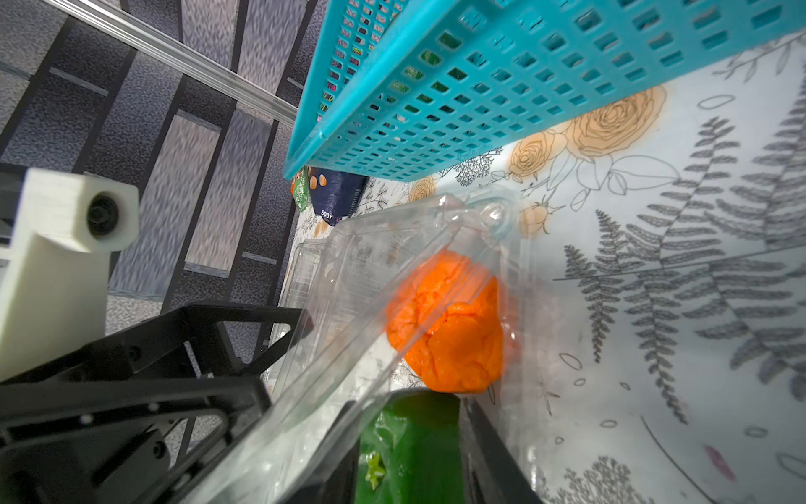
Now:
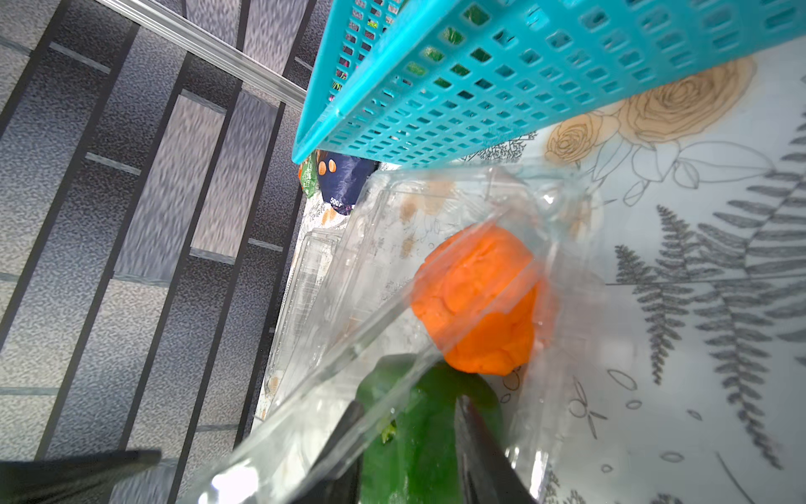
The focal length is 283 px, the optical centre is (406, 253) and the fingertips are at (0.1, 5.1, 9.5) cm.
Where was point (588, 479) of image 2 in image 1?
[546, 452]
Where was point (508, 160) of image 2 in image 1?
[480, 173]
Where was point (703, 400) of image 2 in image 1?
[631, 373]
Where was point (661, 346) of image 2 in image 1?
[600, 330]
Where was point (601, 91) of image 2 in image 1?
[547, 113]
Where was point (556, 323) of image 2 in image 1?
[517, 317]
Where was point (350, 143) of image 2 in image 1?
[336, 160]
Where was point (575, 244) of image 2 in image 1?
[532, 247]
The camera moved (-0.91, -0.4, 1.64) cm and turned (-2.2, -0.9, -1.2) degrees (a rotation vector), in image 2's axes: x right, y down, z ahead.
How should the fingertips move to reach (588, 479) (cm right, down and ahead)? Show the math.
Same point in image 1: (546, 452)
Lens distortion: small
Without the rotation = (546, 452) rotated by (2.2, 0.9, 1.2) degrees = (544, 440)
Parallax in x = 544 - 588 = -44 px
Pixels from centre = 544 - 406 = 138 px
Depth = (focal length * move right - pixels from centre * move ahead) / parallax = (283 * (-0.91) - 138 * 1.64) / (-44) = (-257.53 - 226.32) / (-44) = -483.85 / (-44) = 11.0 cm
Right of the camera ≈ 7.1 cm
Down from the camera ≈ 8.2 cm
Offset = (right, down, depth) - fingertips = (7.1, 8.2, 11.0) - (0.1, 5.1, 9.5) = (7.0, 3.1, 1.5) cm
If I closed now, would that point be between the fingertips? no
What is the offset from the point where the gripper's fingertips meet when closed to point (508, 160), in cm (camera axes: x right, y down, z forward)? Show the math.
Same point in image 1: (480, 173)
Lens distortion: small
Without the rotation = (480, 173) rotated by (2.2, 0.9, 1.2) degrees = (487, 162)
Parallax in x = 487 - 508 = -21 px
Pixels from centre = 487 - 406 = 81 px
Depth = (focal length * move right - pixels from centre * move ahead) / parallax = (283 * (-0.91) - 81 * 1.64) / (-21) = (-257.53 - 132.84) / (-21) = -390.37 / (-21) = 18.6 cm
Right of the camera ≈ 6.8 cm
Down from the camera ≈ -5.7 cm
Offset = (right, down, depth) - fingertips = (6.8, -5.7, 18.6) - (0.1, 5.1, 9.5) = (6.7, -10.8, 9.1) cm
If I closed now, would that point be between the fingertips? no
